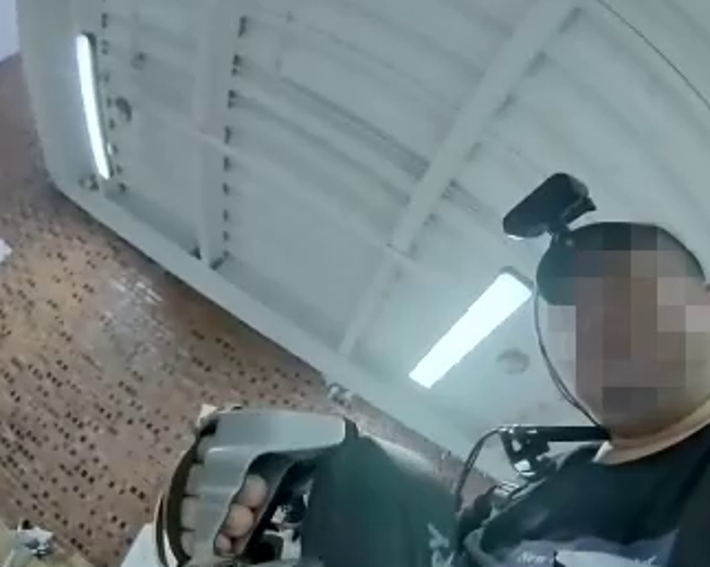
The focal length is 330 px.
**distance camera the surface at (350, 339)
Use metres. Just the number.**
2.751

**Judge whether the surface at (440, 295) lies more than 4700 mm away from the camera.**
Nope

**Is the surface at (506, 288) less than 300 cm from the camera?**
Yep

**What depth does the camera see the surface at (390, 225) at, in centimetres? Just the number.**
218.2

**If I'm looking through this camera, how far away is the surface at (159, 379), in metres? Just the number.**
2.426

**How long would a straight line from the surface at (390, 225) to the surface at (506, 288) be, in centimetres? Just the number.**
94.5

